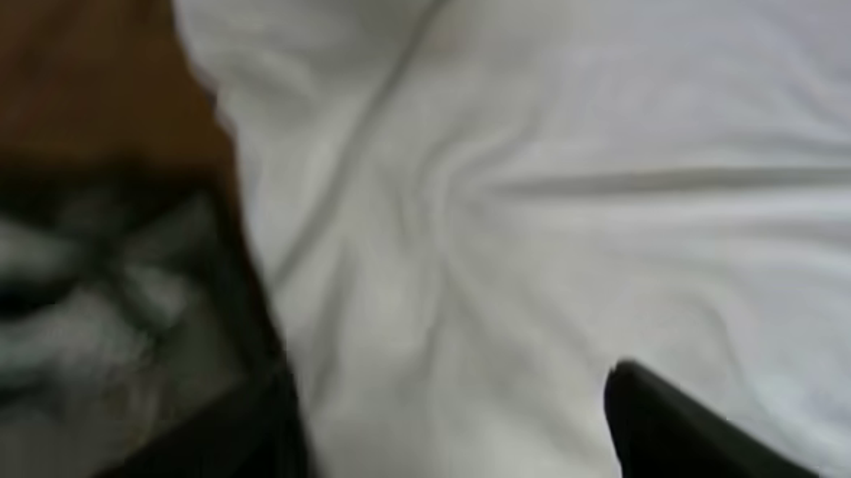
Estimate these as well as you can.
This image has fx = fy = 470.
Input: Robot, is the trousers @ [73, 275] under 500 mm from your finger tips?
Output: Yes
